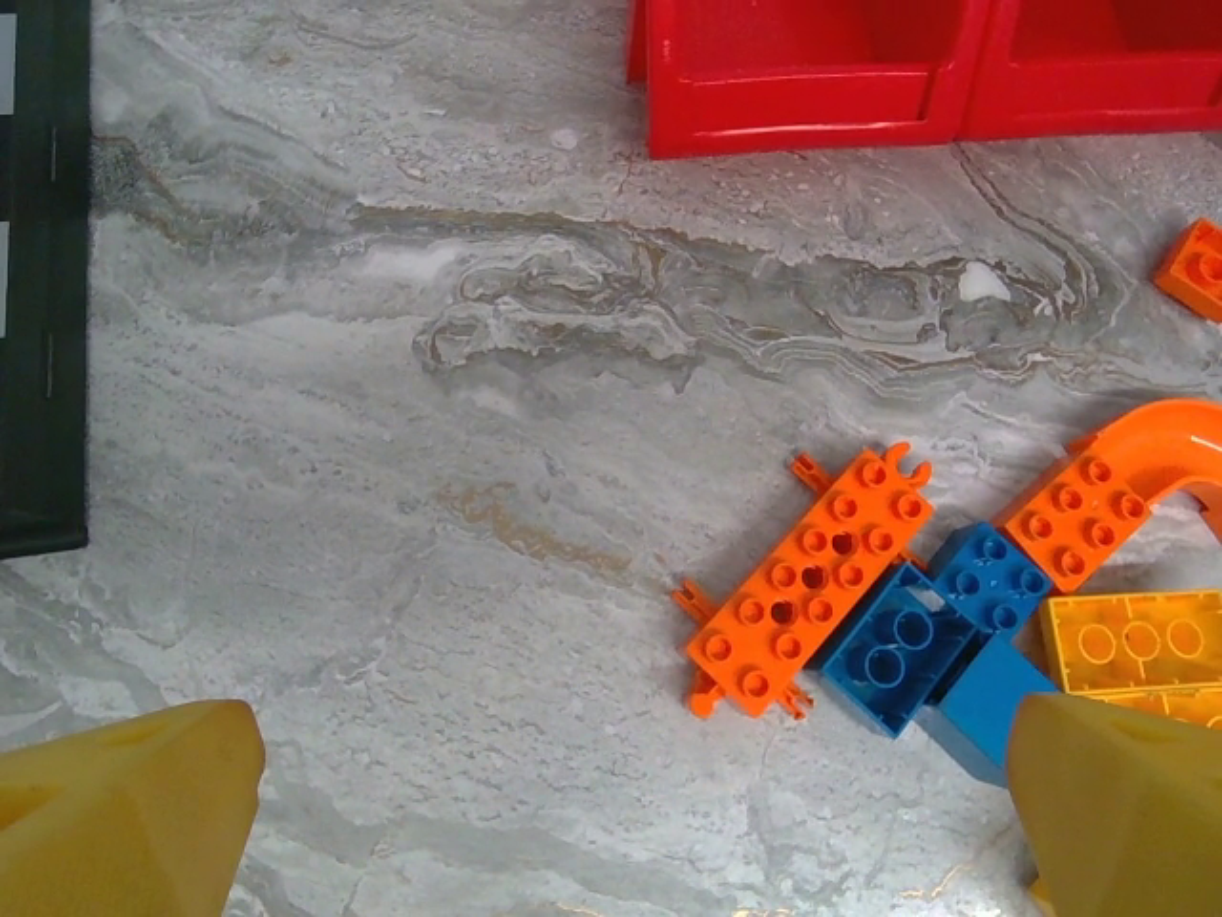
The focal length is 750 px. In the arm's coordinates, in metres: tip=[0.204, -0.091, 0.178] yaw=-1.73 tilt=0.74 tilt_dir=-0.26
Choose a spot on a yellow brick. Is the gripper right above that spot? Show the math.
Yellow brick: pixel (1146, 640)
Where the gripper would land: (582, 706)
Offset right in the image ≈ 0.190 m
Offset up in the image ≈ 0.020 m
Image right, in the arm's axes = (cos(yaw), sin(yaw)) = (cos(-1.73), sin(-1.73)) = (-0.159, -0.987)
Image up, in the arm's axes = (-sin(yaw), cos(yaw)) = (0.987, -0.159)
Move = offset right · image right + offset up · image up = 0.190 · (-0.159, -0.987) + 0.020 · (0.987, -0.159) = (-0.010, -0.191) m
New position = tip + move = (0.204, -0.091) + (-0.010, -0.191) = (0.194, -0.282) m
Distance to move = √((-0.010)² + (-0.191)²) = 0.191 m
Lined up (within 0.02 m)? 0.191 ≥ 0.02, so no
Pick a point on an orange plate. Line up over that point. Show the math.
Orange plate: pixel (812, 585)
Where the gripper would land: (582, 706)
Offset right in the image ≈ 0.075 m
Offset up in the image ≈ 0.038 m
Image right, in the arm's axes = (cos(yaw), sin(yaw)) = (cos(-1.73), sin(-1.73)) = (-0.159, -0.987)
Image up, in the arm's axes = (-sin(yaw), cos(yaw)) = (0.987, -0.159)
Move = offset right · image right + offset up · image up = 0.075 · (-0.159, -0.987) + 0.038 · (0.987, -0.159) = (0.026, -0.080) m
New position = tip + move = (0.204, -0.091) + (0.026, -0.080) = (0.230, -0.171) m
Distance to move = √(0.026² + (-0.080)²) = 0.084 m
Already lined up (within 0.02 m)? 0.084 ≥ 0.02, so no
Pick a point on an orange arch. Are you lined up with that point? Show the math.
Orange arch: pixel (1146, 438)
Where the gripper would land: (582, 706)
Offset right in the image ≈ 0.210 m
Offset up in the image ≈ 0.095 m
Image right, in the arm's axes = (cos(yaw), sin(yaw)) = (cos(-1.73), sin(-1.73)) = (-0.159, -0.987)
Image up, in the arm's axes = (-sin(yaw), cos(yaw)) = (0.987, -0.159)
Move = offset right · image right + offset up · image up = 0.210 · (-0.159, -0.987) + 0.095 · (0.987, -0.159) = (0.060, -0.222) m
New position = tip + move = (0.204, -0.091) + (0.060, -0.222) = (0.264, -0.313) m
Distance to move = √(0.060² + (-0.222)²) = 0.230 m
Lined up (within 0.02 m)? 0.230 ≥ 0.02, so no
